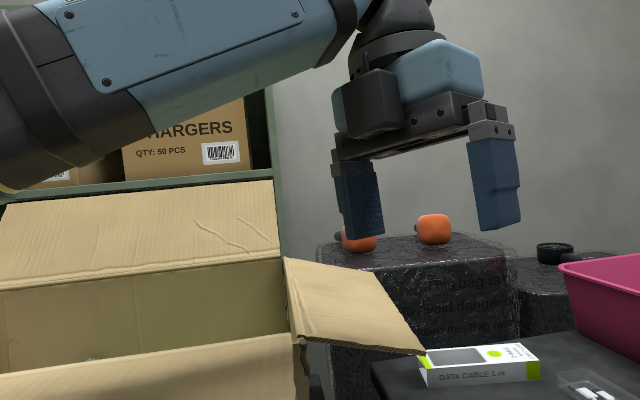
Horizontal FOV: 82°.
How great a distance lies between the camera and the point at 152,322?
0.557 metres

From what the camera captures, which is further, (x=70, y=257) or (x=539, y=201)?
(x=539, y=201)

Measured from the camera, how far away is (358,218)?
0.285 metres

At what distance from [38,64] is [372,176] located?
0.222 metres

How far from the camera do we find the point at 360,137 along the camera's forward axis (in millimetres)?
242

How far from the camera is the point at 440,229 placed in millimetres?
832

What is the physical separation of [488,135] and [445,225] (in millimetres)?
669

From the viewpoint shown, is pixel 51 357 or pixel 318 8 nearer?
pixel 318 8

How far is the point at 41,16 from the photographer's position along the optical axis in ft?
0.561

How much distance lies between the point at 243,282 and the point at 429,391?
30.4 cm

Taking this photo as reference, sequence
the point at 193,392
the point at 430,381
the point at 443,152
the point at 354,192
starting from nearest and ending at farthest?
the point at 193,392
the point at 354,192
the point at 430,381
the point at 443,152

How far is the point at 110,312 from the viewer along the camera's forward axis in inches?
21.58

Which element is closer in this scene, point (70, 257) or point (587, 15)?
point (70, 257)

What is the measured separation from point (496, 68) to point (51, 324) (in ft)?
5.347

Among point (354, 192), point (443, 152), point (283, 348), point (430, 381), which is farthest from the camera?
point (443, 152)

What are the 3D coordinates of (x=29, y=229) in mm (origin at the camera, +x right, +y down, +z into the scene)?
(-460, 47, 585)

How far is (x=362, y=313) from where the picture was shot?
36.6cm

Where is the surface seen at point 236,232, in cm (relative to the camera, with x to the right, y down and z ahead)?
(-13.5, 5.3, 59.8)

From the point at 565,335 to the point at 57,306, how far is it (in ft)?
2.599

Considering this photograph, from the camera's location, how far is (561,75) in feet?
5.044

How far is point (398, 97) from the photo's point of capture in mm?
230

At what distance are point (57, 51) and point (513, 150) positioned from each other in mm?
250

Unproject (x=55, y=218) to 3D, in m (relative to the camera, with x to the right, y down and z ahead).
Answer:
(-0.429, 0.030, 0.599)
